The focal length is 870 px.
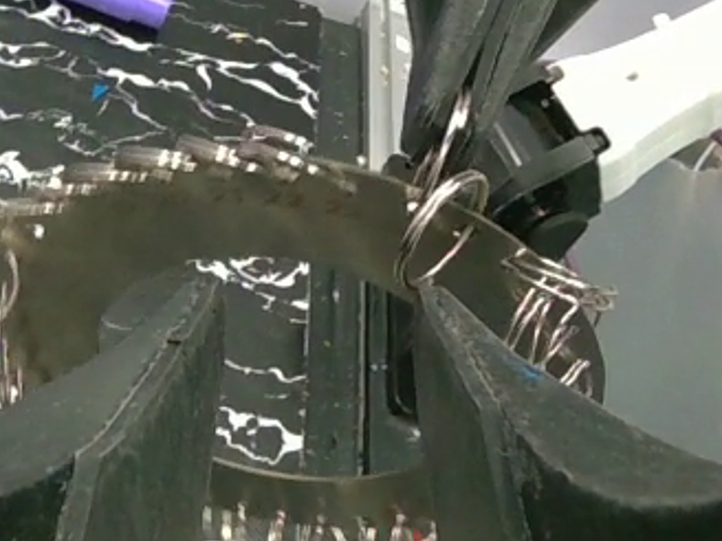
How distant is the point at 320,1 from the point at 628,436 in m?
0.663

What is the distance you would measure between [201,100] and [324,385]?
0.682ft

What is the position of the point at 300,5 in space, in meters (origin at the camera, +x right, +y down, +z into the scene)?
(-0.047, -0.208, 0.661)

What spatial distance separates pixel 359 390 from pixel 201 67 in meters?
0.247

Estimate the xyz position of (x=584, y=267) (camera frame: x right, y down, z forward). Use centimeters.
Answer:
(15.8, -0.3, 61.9)

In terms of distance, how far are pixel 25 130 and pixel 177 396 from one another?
1.374 feet

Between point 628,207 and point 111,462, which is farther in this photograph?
point 628,207

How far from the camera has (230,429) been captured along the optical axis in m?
0.422

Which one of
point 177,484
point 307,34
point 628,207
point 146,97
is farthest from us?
point 628,207

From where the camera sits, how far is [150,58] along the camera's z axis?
0.552 meters

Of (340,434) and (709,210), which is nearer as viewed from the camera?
(340,434)

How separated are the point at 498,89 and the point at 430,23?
0.032 meters

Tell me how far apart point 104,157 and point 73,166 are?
0.020 m

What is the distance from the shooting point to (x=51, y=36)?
20.69 inches

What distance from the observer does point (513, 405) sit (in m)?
0.092

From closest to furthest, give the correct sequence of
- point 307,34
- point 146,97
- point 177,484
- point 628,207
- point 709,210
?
point 177,484 → point 146,97 → point 307,34 → point 628,207 → point 709,210

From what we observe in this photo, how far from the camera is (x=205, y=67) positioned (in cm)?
57.1

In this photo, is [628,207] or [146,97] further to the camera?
[628,207]

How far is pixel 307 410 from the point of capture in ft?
1.480

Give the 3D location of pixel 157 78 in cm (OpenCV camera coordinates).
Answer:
(-13.2, -12.4, 54.4)

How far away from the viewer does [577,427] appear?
0.086 metres

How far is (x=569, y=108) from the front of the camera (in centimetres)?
43.1

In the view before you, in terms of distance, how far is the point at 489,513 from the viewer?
8.2cm
